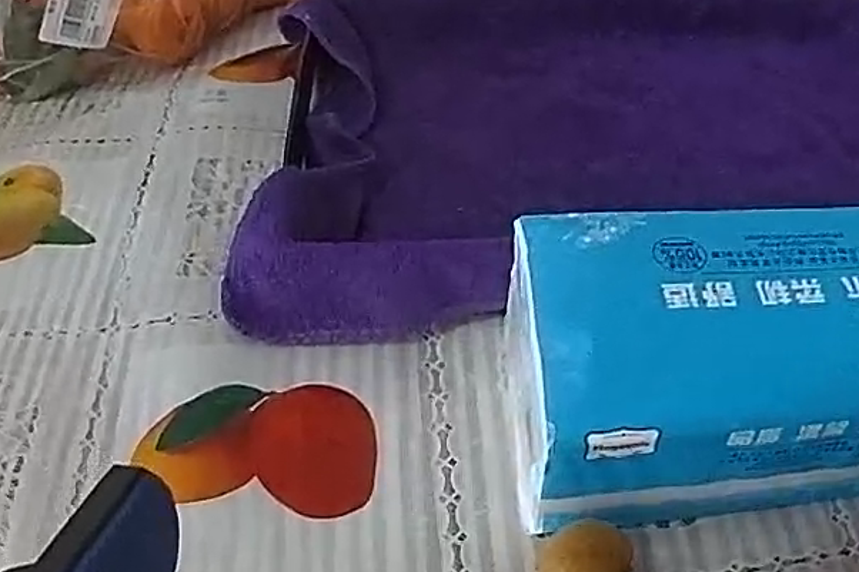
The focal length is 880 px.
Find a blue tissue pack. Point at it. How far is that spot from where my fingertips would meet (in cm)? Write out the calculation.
Where the fingertips would meet: pixel (533, 458), depth: about 13.1 cm
Blue tissue pack: pixel (692, 361), depth: about 23.3 cm
Forward = object depth - fingertip depth = 23.3 - 13.1 = 10.2 cm
Right of the fingertips: about 4.3 cm
Down from the fingertips: about 0.1 cm
Total distance = sqrt(forward^2 + right^2 + down^2) = sqrt(10.2^2 + 4.3^2 + 0.1^2) = 11.1 cm
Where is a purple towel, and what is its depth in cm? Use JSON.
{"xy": [463, 110], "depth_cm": 41.4}
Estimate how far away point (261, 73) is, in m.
0.44
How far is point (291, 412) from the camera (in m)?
0.28
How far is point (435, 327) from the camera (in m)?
0.32
